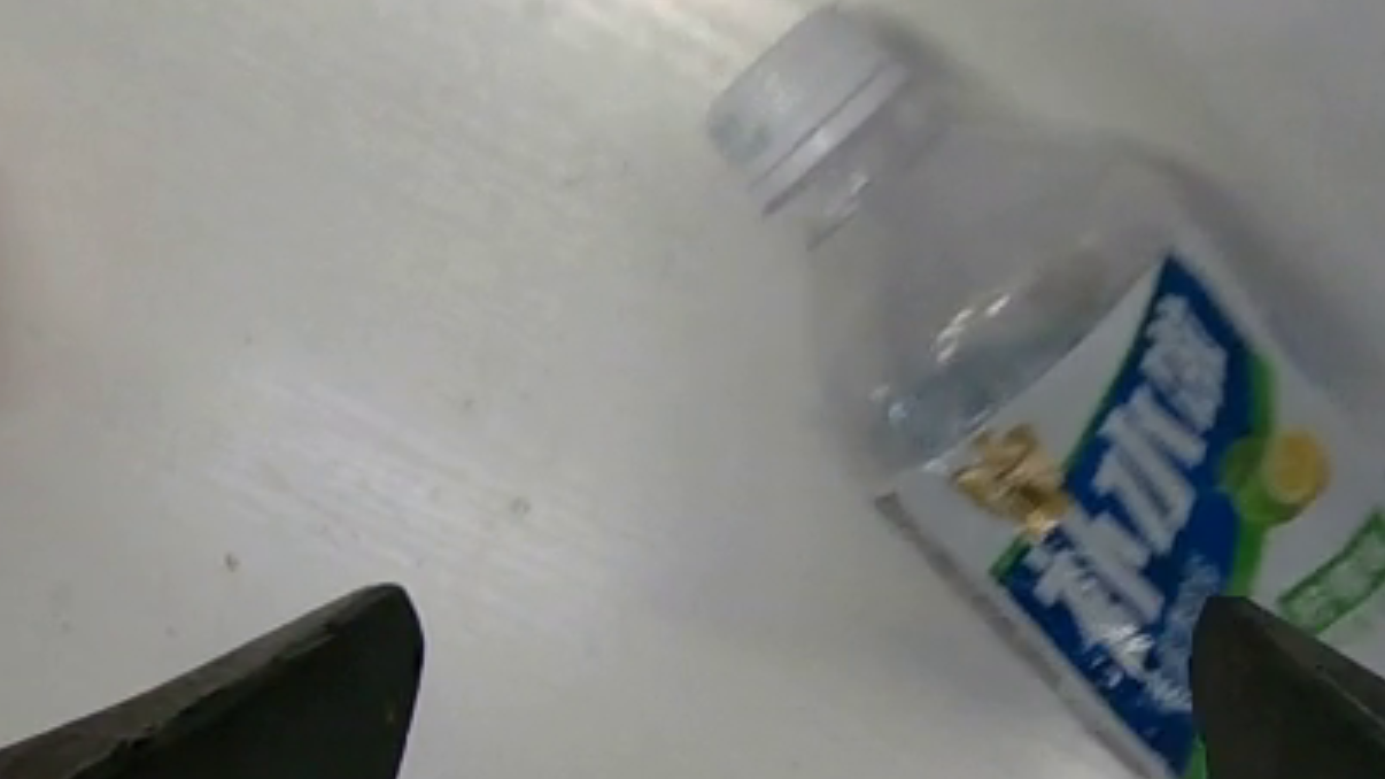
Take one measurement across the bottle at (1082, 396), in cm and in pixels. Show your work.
True size ≈ 6.1 cm
Edges: (908, 532), (1232, 281)
Apparent size = √((1232 - 908)² + (532 - 281)²) = 410 px
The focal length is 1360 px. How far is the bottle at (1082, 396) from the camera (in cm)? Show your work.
Depth = focal length · true size / apparent size = 1360 · 6.1 / 410 = 20.2 cm
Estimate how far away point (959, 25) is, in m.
0.236
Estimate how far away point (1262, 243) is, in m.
0.245
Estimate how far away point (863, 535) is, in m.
0.267
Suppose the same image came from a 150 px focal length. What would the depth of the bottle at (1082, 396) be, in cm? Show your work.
Depth = focal length · true size / apparent size = 150 · 6.1 / 410 = 2.2 cm
